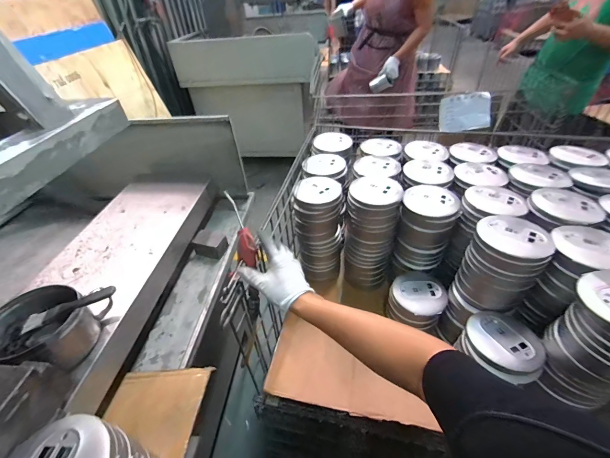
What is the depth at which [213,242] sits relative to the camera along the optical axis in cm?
79.8

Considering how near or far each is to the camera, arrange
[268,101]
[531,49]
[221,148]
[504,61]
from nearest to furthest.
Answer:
1. [221,148]
2. [531,49]
3. [504,61]
4. [268,101]

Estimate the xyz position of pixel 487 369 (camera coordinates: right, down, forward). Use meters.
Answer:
(0.349, 0.268, 0.556)

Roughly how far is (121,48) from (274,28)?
108.2 centimetres

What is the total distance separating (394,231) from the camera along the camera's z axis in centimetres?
79.8

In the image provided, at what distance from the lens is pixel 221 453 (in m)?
1.011

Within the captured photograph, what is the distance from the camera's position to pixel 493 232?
594 mm

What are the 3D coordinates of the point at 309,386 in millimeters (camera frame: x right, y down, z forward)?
(10, 385, 712)

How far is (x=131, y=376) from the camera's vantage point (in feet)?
1.828

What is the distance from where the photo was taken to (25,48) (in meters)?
1.203

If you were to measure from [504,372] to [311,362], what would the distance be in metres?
0.423

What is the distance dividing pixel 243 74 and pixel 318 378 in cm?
197.3

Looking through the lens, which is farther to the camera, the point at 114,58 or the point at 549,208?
the point at 114,58

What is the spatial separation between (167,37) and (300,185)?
2014 mm

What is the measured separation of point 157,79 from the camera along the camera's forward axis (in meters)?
2.120

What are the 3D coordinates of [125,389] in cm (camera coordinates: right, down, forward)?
(-33.0, 29.4, 53.3)

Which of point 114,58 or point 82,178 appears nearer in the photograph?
point 82,178

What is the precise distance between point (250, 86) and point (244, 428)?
6.668 feet

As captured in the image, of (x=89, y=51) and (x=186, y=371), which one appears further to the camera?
(x=89, y=51)

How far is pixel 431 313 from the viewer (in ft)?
2.326

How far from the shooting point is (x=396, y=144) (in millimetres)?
947

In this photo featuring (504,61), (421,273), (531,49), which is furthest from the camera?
(504,61)

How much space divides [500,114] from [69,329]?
2.005 m
